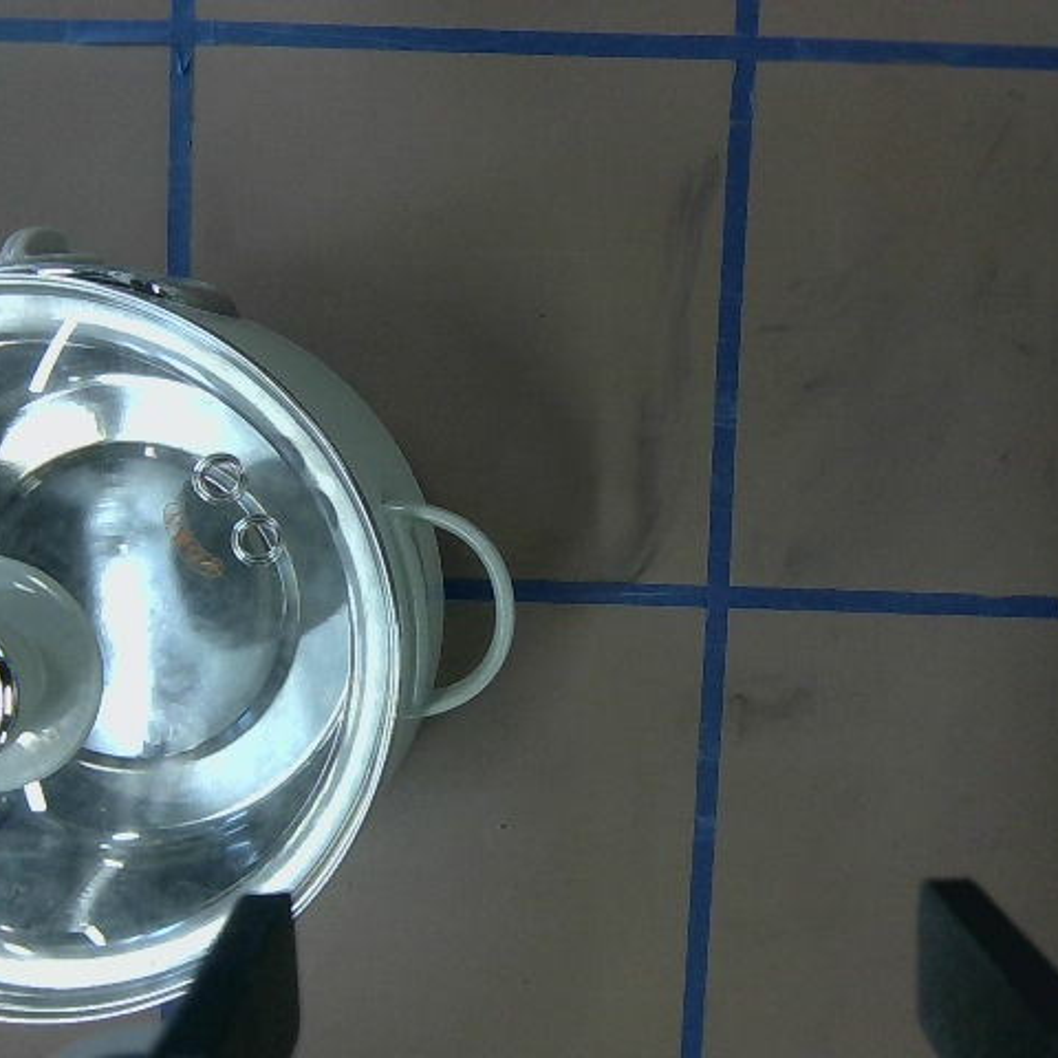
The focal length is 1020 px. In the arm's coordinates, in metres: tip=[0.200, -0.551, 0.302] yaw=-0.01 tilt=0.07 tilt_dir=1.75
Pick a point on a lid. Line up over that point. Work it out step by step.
Lid: pixel (234, 750)
Going straight down, the gripper lands at: (560, 640)
Error right in the picture ≈ -0.124 m
Error up in the picture ≈ -0.028 m
Picture right, in the arm's axes = (cos(yaw), sin(yaw)) = (cos(-0.01), sin(-0.01)) = (1.000, -0.010)
Picture up, in the arm's axes = (-sin(yaw), cos(yaw)) = (0.010, 1.000)
Move = error right × picture right + error up × picture up = -0.124 × (1.000, -0.010) + (-0.028) × (0.010, 1.000) = (-0.124, -0.027) m
New position = tip + move = (0.200, -0.551) + (-0.124, -0.027) = (0.076, -0.578) m
Distance to move = √((-0.124)² + (-0.027)²) = 0.127 m
Lined up before the move (within 0.02 m)? 0.127 ≥ 0.02, so no
